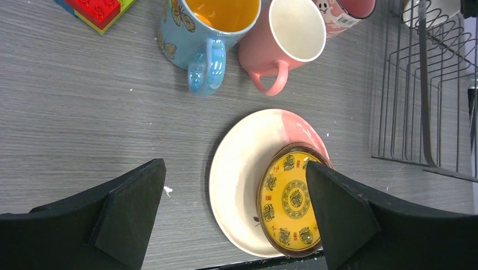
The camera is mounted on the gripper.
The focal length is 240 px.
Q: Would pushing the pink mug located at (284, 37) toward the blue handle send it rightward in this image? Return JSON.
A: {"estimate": "no"}
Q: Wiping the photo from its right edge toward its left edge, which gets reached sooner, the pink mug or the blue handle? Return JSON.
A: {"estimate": "the pink mug"}
